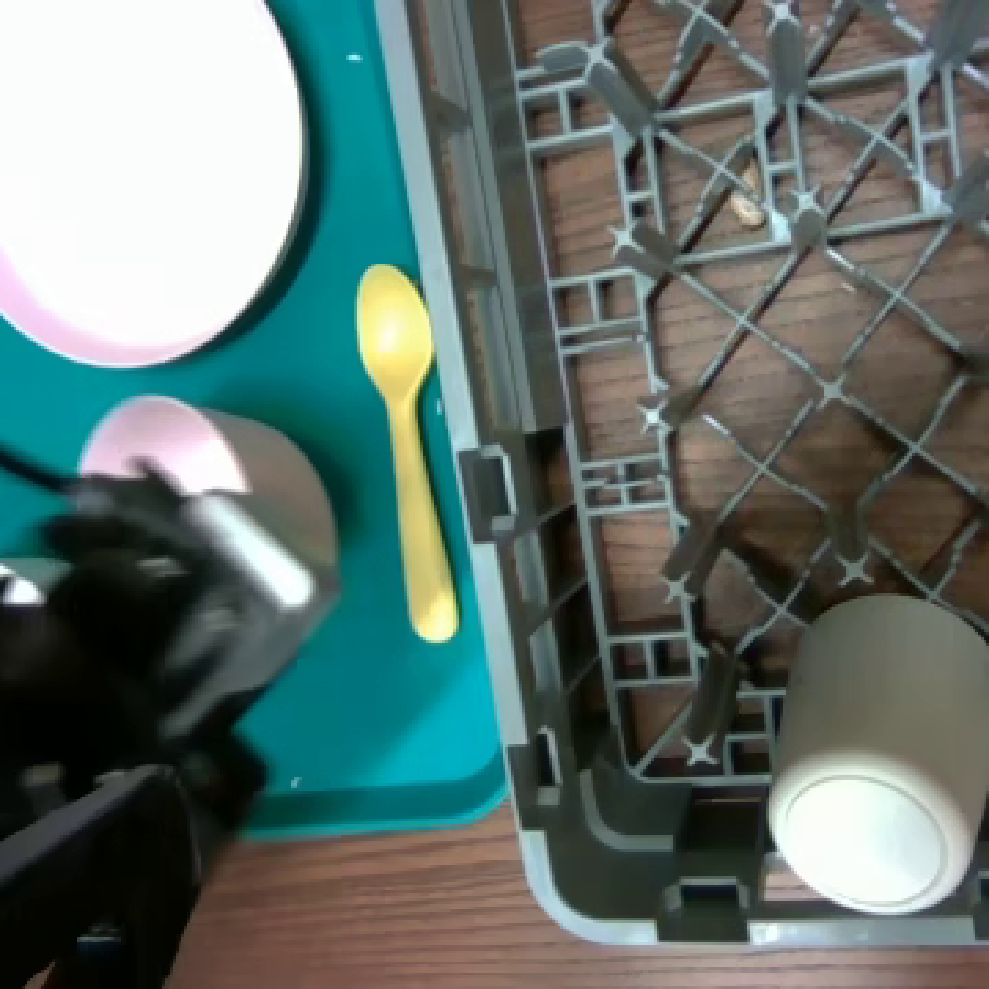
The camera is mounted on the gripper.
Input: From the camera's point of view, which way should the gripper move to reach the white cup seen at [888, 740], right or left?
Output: right
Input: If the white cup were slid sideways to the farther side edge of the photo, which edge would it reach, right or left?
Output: left
